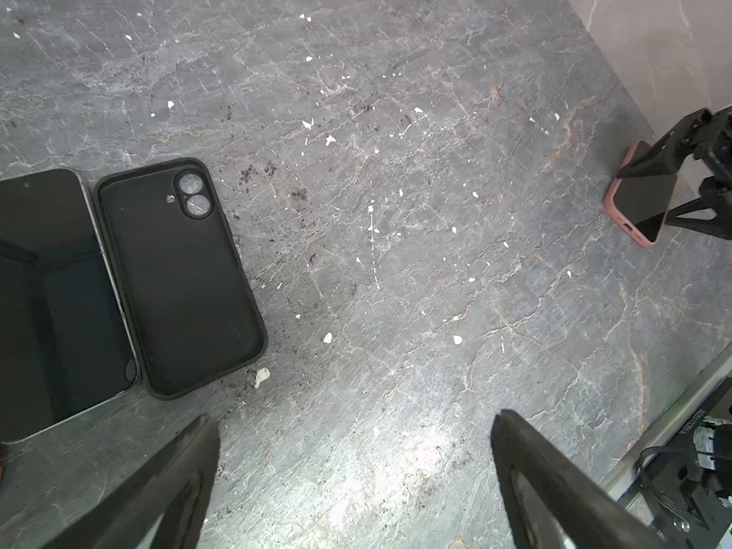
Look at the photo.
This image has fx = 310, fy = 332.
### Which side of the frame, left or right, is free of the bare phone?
Right

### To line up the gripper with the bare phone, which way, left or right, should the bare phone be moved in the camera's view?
Right

